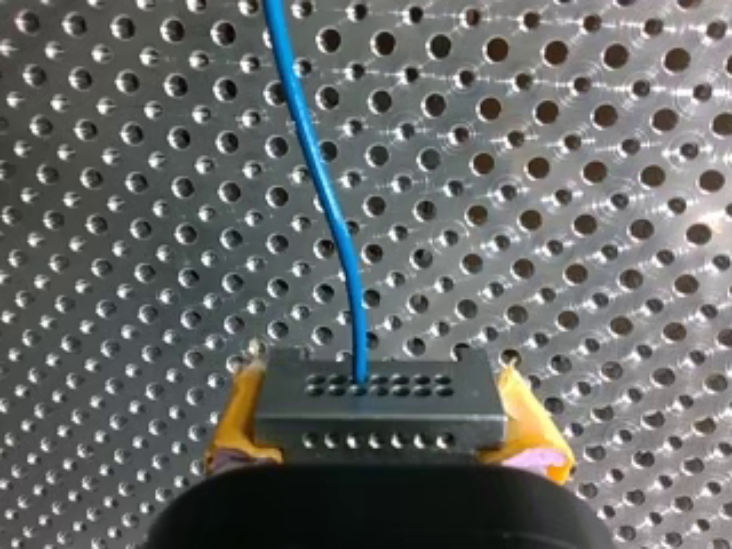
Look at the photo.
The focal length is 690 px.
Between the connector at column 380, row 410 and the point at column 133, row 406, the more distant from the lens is the point at column 133, row 406.
